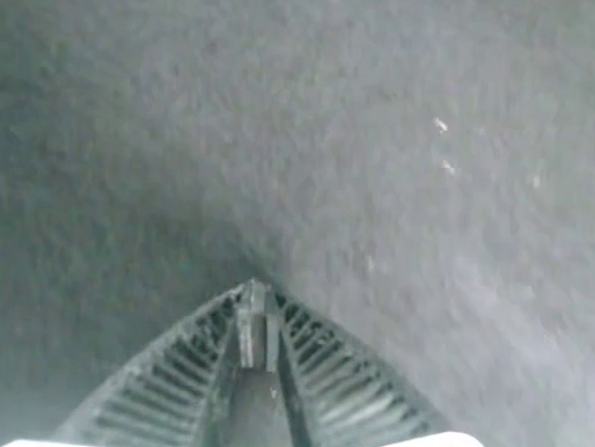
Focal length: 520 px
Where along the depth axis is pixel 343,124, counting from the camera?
0.138 m

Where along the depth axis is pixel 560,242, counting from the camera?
0.148 m

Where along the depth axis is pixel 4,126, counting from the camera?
0.123 m

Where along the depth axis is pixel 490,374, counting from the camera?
0.142 m

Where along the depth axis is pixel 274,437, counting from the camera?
0.133 m

